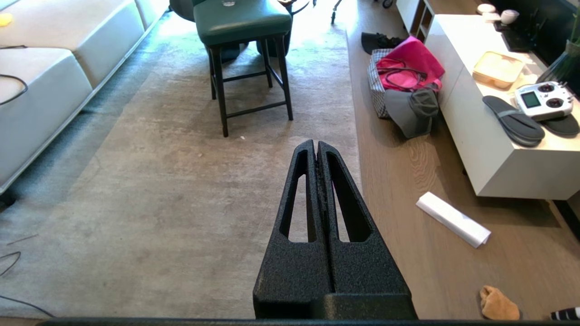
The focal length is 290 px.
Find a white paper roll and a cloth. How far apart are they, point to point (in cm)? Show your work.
White paper roll: at (453, 218), depth ≈ 127.9 cm
Cloth: at (500, 303), depth ≈ 103.5 cm
Offset in the image plane ≈ 26.3 cm
Depth offset = 127.9 − 103.5 = 24.4 cm
Total distance = √(offset in the image plane² + depth offset²) = √(26.3² + 24.4²) = 35.9 cm
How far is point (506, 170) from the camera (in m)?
1.132
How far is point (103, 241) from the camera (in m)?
1.255
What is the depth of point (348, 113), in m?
1.799
